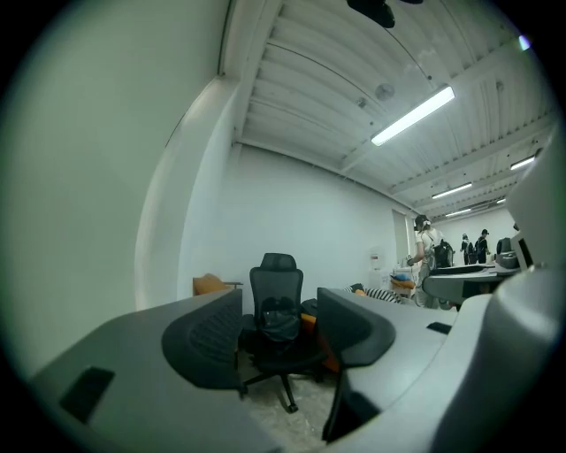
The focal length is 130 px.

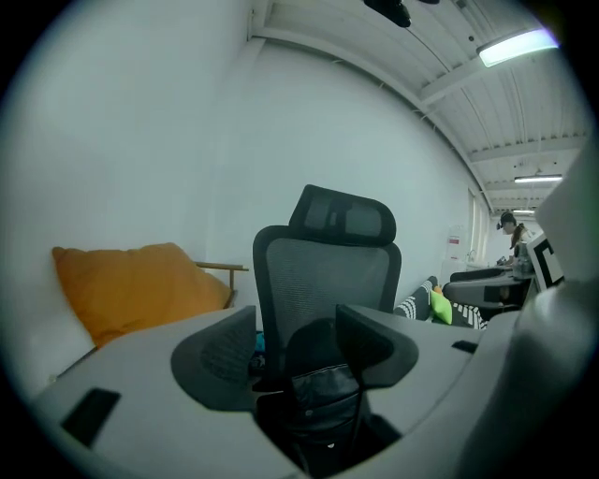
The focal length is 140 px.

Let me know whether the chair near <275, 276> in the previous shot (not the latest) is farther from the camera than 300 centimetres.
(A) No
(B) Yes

A

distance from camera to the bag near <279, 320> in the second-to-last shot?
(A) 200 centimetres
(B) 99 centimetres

B

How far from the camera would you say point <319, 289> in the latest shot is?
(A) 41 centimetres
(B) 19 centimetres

A

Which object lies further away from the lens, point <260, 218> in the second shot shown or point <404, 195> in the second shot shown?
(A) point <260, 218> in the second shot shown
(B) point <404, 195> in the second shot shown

B

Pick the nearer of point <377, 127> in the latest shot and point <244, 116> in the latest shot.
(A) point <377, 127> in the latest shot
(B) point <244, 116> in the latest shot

B

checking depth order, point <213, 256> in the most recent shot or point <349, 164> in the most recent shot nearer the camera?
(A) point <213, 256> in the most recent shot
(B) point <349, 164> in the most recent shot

A

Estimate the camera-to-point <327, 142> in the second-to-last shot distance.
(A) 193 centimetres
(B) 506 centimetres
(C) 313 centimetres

A

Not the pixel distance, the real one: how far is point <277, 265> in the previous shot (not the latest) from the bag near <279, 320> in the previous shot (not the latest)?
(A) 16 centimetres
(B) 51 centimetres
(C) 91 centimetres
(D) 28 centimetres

B

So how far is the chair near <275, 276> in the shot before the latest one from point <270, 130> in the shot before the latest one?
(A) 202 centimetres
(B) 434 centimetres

A

